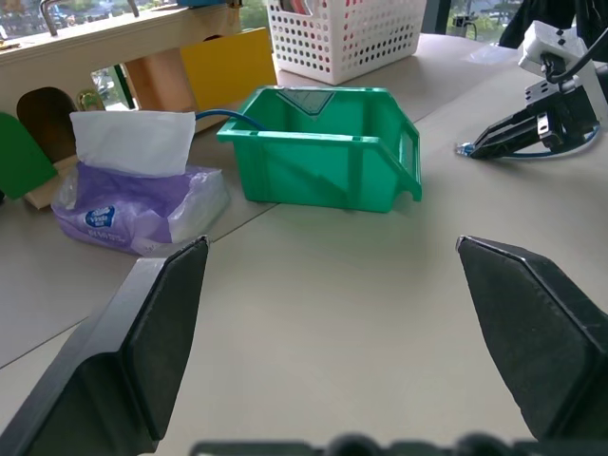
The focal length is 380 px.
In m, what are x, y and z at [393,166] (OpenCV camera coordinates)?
(0.073, -0.051, 0.306)

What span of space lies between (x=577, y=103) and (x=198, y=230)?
1.135 feet

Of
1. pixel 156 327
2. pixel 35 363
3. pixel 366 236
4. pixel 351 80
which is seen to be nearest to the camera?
pixel 156 327

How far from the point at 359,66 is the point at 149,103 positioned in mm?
328

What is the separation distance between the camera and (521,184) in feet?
1.168

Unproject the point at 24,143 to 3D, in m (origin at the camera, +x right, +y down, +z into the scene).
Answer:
(-0.248, -0.076, 0.328)

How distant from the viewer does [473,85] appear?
550 millimetres

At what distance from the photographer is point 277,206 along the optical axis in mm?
352

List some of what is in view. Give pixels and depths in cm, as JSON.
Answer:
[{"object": "bin", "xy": [323, 142], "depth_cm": 30.0}]

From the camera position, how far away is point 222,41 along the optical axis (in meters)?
0.426

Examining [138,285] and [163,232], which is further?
[163,232]

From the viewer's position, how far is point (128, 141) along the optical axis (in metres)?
0.319

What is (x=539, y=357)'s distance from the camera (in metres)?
0.072

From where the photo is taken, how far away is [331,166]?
0.318m

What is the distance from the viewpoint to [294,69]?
0.633 metres

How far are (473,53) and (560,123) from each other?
15.88 inches

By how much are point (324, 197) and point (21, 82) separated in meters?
0.273

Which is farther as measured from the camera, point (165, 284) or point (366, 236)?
point (366, 236)
